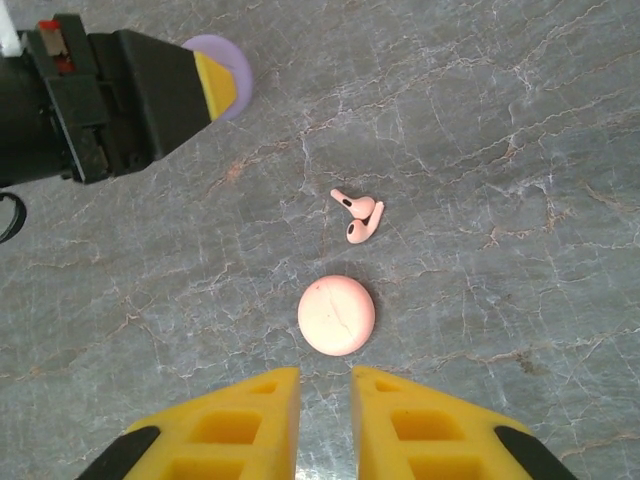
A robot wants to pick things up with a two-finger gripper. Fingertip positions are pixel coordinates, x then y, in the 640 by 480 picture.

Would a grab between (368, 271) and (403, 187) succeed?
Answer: No

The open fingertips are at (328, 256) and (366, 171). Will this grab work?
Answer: Yes

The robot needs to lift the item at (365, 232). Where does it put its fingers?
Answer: [[339, 255], [364, 180]]

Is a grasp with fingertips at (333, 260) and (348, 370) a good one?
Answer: Yes

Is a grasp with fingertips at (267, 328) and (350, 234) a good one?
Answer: No

